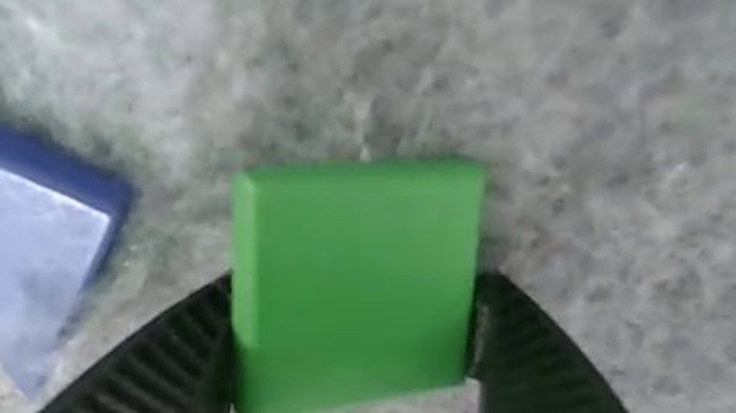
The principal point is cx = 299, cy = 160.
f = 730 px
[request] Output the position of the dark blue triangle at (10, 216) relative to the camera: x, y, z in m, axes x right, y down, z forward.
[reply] (-0.044, 0.008, 0.111)
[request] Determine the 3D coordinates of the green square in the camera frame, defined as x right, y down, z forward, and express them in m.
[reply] (0.008, 0.013, 0.102)
